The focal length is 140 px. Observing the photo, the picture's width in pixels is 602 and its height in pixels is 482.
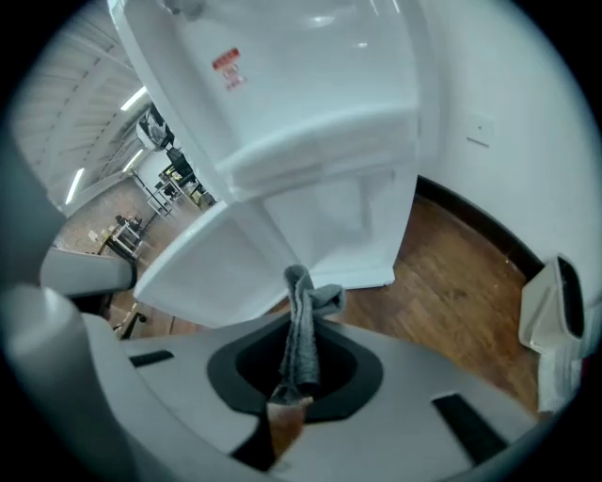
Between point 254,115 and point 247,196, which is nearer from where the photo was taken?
point 254,115

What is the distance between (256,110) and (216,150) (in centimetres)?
6.8

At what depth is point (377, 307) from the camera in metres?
0.39

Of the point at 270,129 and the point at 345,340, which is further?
the point at 270,129

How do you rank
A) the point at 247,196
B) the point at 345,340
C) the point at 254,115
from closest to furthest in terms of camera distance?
the point at 345,340, the point at 254,115, the point at 247,196

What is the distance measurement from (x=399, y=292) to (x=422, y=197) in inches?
19.94

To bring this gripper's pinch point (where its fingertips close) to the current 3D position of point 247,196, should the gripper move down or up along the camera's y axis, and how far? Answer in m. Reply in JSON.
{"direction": "up", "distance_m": 0.110}

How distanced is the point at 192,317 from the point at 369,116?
50.3 cm

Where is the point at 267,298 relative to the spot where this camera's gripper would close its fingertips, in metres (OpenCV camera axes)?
(-0.106, 0.143, 0.333)

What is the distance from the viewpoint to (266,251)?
31.4cm

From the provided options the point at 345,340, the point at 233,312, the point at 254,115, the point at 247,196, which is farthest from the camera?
the point at 233,312

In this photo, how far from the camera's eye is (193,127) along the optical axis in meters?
0.11

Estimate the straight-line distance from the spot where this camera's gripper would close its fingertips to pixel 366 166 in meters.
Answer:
0.15

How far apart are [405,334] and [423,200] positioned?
0.60 metres

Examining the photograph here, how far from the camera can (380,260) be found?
1.285 ft

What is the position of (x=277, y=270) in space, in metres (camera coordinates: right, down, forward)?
(-0.065, 0.086, 0.379)

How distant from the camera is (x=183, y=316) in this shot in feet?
0.90

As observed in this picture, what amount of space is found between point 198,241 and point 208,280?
11.0 centimetres

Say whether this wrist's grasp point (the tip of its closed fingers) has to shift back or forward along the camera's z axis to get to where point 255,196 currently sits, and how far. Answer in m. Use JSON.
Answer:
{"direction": "forward", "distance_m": 0.070}

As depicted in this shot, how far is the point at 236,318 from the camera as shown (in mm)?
404

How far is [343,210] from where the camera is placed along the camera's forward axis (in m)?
0.45

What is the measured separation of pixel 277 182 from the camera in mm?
156

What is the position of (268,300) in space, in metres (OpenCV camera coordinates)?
(-0.112, 0.207, 0.449)

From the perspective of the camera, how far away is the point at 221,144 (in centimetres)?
14.3

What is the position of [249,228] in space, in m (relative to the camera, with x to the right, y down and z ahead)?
(-0.098, -0.021, 0.256)

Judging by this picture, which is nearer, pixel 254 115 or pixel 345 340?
pixel 345 340

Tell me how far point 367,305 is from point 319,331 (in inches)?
16.36
